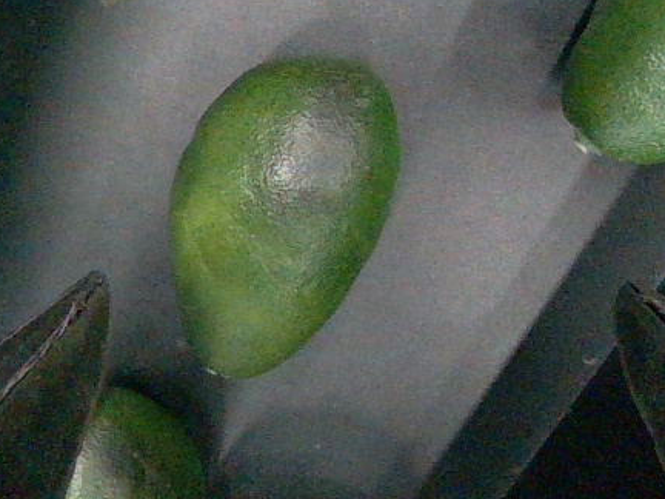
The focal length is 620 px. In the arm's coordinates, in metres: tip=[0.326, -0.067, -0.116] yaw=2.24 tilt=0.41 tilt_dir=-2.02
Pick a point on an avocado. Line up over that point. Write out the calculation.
Avocado: pixel (285, 210)
Spot straight below the gripper: (380, 224)
Error right in the picture ≈ -0.021 m
Error up in the picture ≈ 0.004 m
Picture right, in the arm's axes = (cos(yaw), sin(yaw)) = (cos(2.24), sin(2.24)) = (-0.620, 0.784)
Picture up, in the arm's axes = (-sin(yaw), cos(yaw)) = (-0.784, -0.620)
Move = error right · picture right + error up · picture up = -0.021 · (-0.620, 0.784) + 0.004 · (-0.784, -0.620) = (0.010, -0.019) m
Target = tip + move = (0.326, -0.067) + (0.010, -0.019) = (0.336, -0.086) m
Length of the move = √(0.010² + (-0.019)²) = 0.021 m
Lined up to begin with (within 0.02 m)? 0.021 ≥ 0.02, so no
